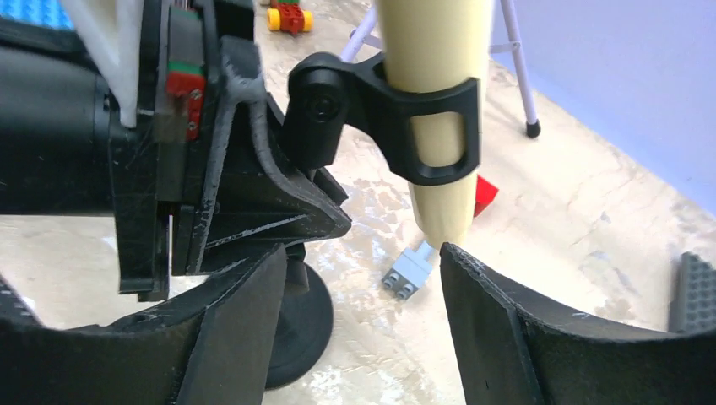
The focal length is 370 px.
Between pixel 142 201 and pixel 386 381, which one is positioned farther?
pixel 386 381

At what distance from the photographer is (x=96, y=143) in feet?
0.315

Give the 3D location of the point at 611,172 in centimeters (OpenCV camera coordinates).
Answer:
(38.4, -5.4, 56.5)

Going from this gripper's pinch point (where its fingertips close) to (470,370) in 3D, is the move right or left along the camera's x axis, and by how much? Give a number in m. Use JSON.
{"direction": "right", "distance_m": 0.033}

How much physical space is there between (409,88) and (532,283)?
1.167ft

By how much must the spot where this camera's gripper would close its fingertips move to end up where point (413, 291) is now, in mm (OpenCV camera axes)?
(46, 51, 188)

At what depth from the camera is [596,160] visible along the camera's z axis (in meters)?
0.571

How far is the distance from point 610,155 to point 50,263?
0.728 meters

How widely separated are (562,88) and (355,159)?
438mm

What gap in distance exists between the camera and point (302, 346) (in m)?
0.296

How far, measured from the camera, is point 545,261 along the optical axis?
429mm

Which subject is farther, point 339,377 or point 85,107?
point 339,377

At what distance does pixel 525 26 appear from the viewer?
62.3 centimetres

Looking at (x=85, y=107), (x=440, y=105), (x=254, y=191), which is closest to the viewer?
(x=85, y=107)

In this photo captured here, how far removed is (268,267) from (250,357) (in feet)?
0.094

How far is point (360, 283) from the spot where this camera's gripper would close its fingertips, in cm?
20.9

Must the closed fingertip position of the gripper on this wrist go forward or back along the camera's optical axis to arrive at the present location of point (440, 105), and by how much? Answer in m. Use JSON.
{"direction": "back", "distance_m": 0.033}

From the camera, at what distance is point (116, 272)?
0.299 meters

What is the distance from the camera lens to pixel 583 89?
2.032 ft

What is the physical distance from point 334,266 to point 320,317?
0.191ft

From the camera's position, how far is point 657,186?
0.580 metres

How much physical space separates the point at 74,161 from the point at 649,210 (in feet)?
2.190

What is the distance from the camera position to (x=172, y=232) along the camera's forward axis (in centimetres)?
13.0

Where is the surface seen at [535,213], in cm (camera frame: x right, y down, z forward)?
(22.0, 0.7, 46.9)

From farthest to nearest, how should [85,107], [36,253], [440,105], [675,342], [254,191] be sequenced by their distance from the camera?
[36,253] > [254,191] > [440,105] > [85,107] > [675,342]

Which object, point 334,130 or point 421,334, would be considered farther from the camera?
point 421,334

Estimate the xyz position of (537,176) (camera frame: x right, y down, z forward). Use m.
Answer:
(0.241, -0.043, 0.510)
